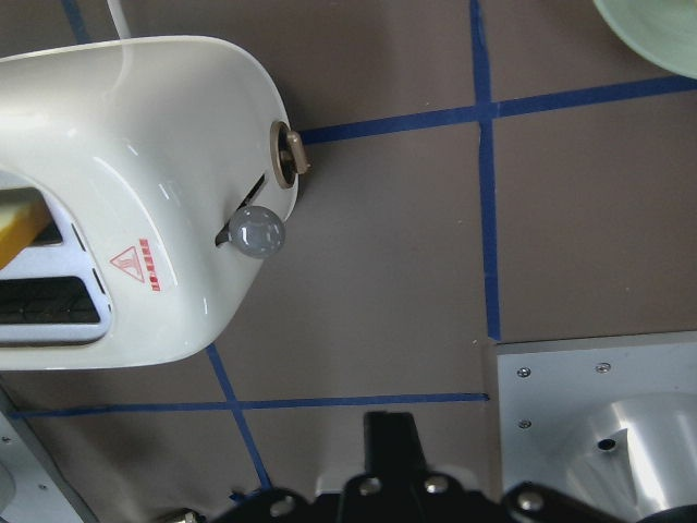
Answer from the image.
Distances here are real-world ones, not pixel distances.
dist pixel [506, 186] to pixel [113, 254]	9.6 inches
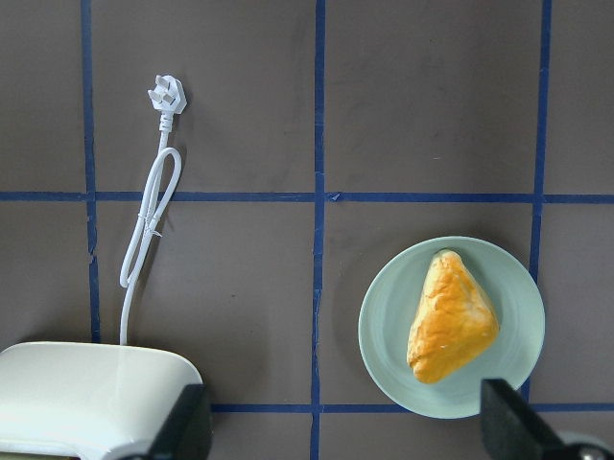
dist pixel [295, 387] to pixel [377, 91]	13.2 inches
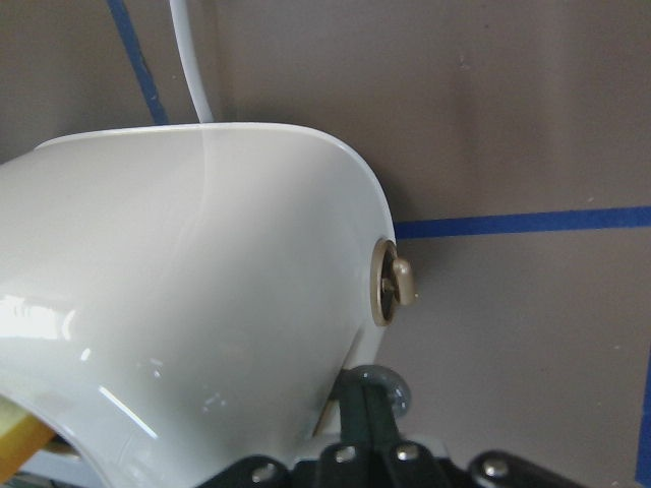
dist pixel [341, 280] to pixel [399, 458]	3.0 inches
